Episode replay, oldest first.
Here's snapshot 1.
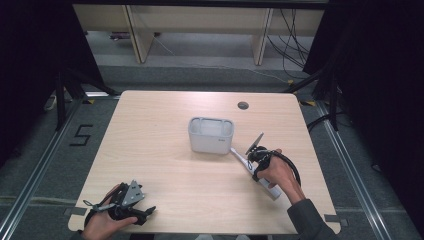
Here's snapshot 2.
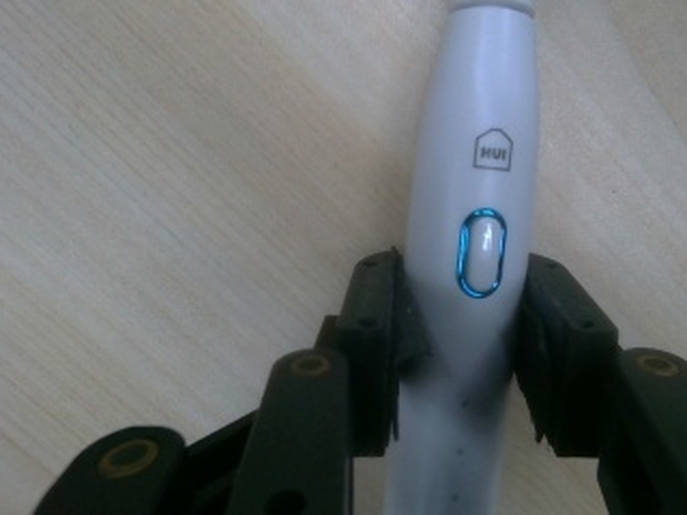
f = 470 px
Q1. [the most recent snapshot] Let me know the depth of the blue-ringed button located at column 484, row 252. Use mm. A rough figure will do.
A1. 82 mm

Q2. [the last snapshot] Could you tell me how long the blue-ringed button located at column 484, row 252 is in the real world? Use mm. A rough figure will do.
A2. 16 mm

